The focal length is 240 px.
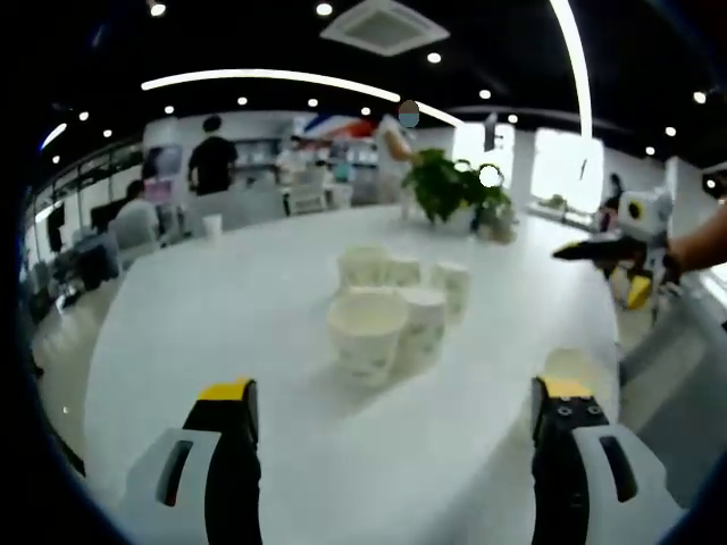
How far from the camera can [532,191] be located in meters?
4.548

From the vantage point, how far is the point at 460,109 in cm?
447.3

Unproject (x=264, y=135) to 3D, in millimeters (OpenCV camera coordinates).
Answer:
(-2779, -3247, 4329)

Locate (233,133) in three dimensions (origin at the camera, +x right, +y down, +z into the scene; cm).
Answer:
(-329.6, -312.5, 377.5)

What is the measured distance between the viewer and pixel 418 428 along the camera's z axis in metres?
0.195

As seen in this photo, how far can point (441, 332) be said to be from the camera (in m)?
0.263

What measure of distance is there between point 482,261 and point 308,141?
6049 mm

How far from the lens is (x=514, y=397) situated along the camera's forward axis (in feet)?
0.721

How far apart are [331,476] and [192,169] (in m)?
2.667

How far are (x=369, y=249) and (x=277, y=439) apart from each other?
0.305 m

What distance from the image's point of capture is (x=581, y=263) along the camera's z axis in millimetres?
667

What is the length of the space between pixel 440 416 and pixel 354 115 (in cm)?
731.6

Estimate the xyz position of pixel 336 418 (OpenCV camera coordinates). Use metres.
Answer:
(-0.047, 0.135, 0.202)

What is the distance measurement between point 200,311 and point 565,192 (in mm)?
5942

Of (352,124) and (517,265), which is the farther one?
(352,124)

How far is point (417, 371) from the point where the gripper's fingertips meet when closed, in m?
0.156

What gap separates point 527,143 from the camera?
424.1cm

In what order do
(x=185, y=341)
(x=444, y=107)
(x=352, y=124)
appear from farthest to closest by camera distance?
1. (x=352, y=124)
2. (x=444, y=107)
3. (x=185, y=341)

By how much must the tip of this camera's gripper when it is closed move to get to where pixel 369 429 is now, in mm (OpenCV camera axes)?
(-12, 90, 68)

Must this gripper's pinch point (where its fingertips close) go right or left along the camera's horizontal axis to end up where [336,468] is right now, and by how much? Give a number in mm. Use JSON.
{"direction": "left", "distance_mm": 38}

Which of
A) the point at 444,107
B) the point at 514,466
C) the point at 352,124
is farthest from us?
the point at 352,124

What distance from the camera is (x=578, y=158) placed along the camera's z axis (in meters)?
3.515

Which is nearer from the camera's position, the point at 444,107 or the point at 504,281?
the point at 504,281

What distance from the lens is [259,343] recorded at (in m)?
0.289

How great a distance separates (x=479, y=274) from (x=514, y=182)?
5.557m

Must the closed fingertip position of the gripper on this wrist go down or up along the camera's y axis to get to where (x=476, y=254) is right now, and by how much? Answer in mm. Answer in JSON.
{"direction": "up", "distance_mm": 117}
